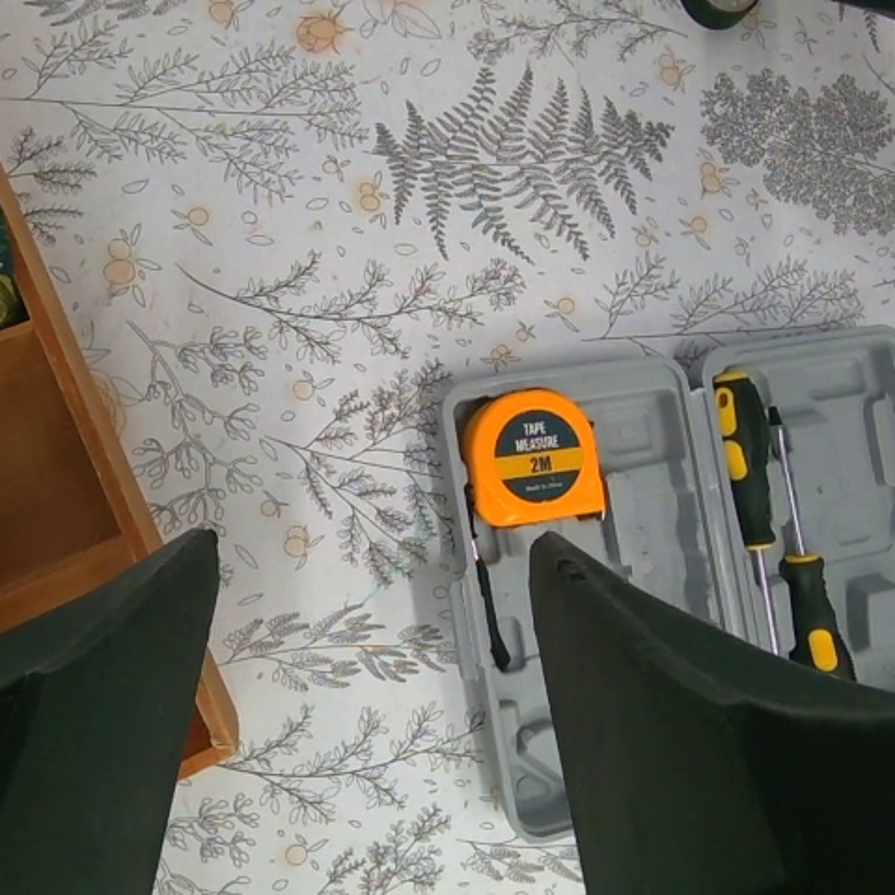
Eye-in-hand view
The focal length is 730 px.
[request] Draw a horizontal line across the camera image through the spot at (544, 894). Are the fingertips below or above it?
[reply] The fingertips appear above the spot at (544, 894) in the camera image.
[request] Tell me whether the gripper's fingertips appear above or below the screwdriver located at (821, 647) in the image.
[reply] In the image, the gripper's fingertips are above the screwdriver located at (821, 647).
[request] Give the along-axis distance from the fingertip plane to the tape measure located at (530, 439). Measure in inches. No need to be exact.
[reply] The tape measure located at (530, 439): 5in.
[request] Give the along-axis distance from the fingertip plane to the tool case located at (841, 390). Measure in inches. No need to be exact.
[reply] The tool case located at (841, 390): 7in.
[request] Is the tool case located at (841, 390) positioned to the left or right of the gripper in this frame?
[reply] Right for the tool case located at (841, 390).
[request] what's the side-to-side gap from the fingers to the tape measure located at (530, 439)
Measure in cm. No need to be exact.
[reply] That's 7cm right.
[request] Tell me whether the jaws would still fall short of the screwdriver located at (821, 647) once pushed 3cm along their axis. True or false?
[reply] True.
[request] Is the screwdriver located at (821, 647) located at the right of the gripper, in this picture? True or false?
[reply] True.
